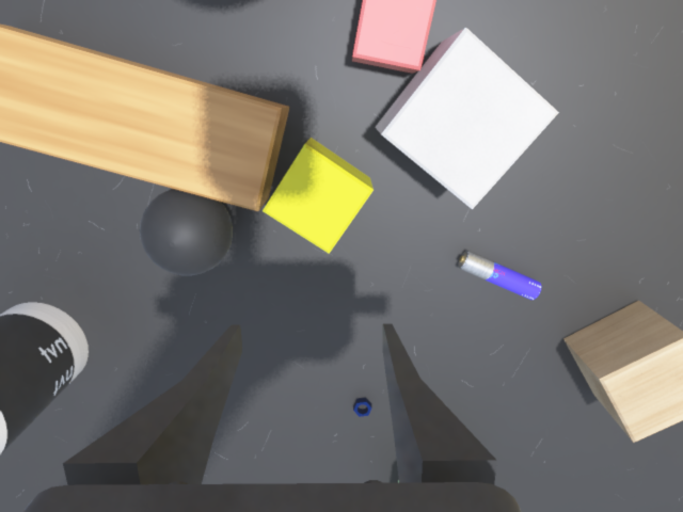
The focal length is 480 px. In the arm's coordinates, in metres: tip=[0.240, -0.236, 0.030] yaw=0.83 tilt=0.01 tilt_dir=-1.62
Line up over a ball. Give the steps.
Ball: at (186, 232)
Where the gripper would land: (323, 262)
Offset right in the picture: about -0.057 m
Offset up in the picture: about 0.029 m
Picture right, in the arm's axes = (cos(yaw), sin(yaw)) = (cos(0.83), sin(0.83)) = (0.675, 0.738)
Picture up, in the arm's axes = (-sin(yaw), cos(yaw)) = (-0.738, 0.675)
Move = offset right * picture right + offset up * picture up = -0.057 * (0.675, 0.738) + 0.029 * (-0.738, 0.675) = (-0.060, -0.022) m
New position = tip + move = (0.240, -0.236) + (-0.060, -0.022) = (0.180, -0.258) m
Length of the move = sqrt((-0.060)^2 + (-0.022)^2) = 0.064 m
Lined up before moving (within 0.02 m)? 0.064 >= 0.02, so no
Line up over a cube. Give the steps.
Cube: at (319, 195)
Where the gripper would land: (323, 262)
Offset right in the picture: about 0.002 m
Offset up in the picture: about 0.044 m
Picture right, in the arm's axes = (cos(yaw), sin(yaw)) = (cos(0.83), sin(0.83)) = (0.675, 0.738)
Picture up, in the arm's axes = (-sin(yaw), cos(yaw)) = (-0.738, 0.675)
Move = offset right * picture right + offset up * picture up = 0.002 * (0.675, 0.738) + 0.044 * (-0.738, 0.675) = (-0.031, 0.031) m
New position = tip + move = (0.240, -0.236) + (-0.031, 0.031) = (0.209, -0.205) m
Length of the move = sqrt((-0.031)^2 + 0.031^2) = 0.044 m
Lined up before moving (within 0.02 m)? 0.044 >= 0.02, so no
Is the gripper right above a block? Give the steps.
Block: at (465, 117)
Where the gripper would land: (323, 262)
Offset right in the picture: about 0.060 m
Offset up in the picture: about 0.077 m
Picture right, in the arm's axes = (cos(yaw), sin(yaw)) = (cos(0.83), sin(0.83)) = (0.675, 0.738)
Picture up, in the arm's axes = (-sin(yaw), cos(yaw)) = (-0.738, 0.675)
Move = offset right * picture right + offset up * picture up = 0.060 * (0.675, 0.738) + 0.077 * (-0.738, 0.675) = (-0.016, 0.096) m
New position = tip + move = (0.240, -0.236) + (-0.016, 0.096) = (0.224, -0.140) m
Length of the move = sqrt((-0.016)^2 + 0.096^2) = 0.097 m
Lined up (within 0.02 m)? 0.097 >= 0.02, so no
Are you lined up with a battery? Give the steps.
Battery: at (499, 275)
Where the gripper would land: (323, 262)
Offset right in the picture: about 0.093 m
Offset up in the picture: about -0.004 m
Picture right, in the arm's axes = (cos(yaw), sin(yaw)) = (cos(0.83), sin(0.83)) = (0.675, 0.738)
Picture up, in the arm's axes = (-sin(yaw), cos(yaw)) = (-0.738, 0.675)
Move = offset right * picture right + offset up * picture up = 0.093 * (0.675, 0.738) + (-0.004) * (-0.738, 0.675) = (0.066, 0.066) m
New position = tip + move = (0.240, -0.236) + (0.066, 0.066) = (0.306, -0.170) m
Length of the move = sqrt(0.066^2 + 0.066^2) = 0.093 m
Lined up (within 0.02 m)? 0.093 >= 0.02, so no
